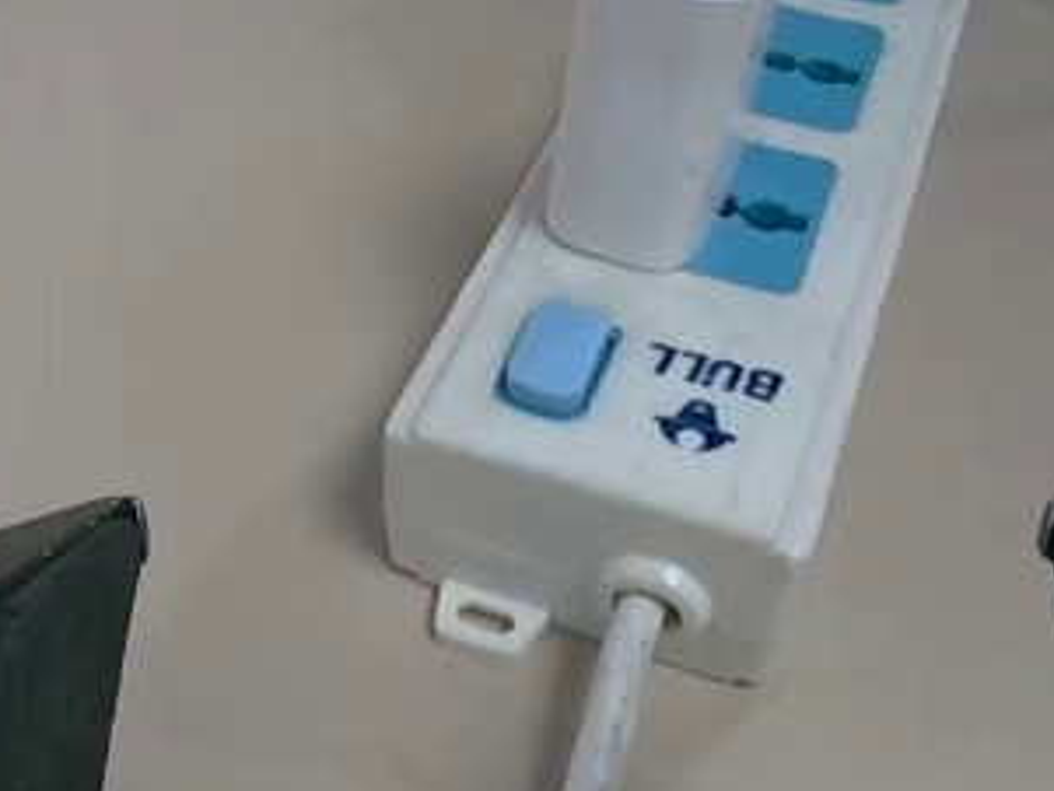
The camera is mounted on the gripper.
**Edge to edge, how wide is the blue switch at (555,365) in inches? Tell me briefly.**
It's about 0.5 inches across.

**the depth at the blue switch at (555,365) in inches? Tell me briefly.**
Close to 7.1 inches.

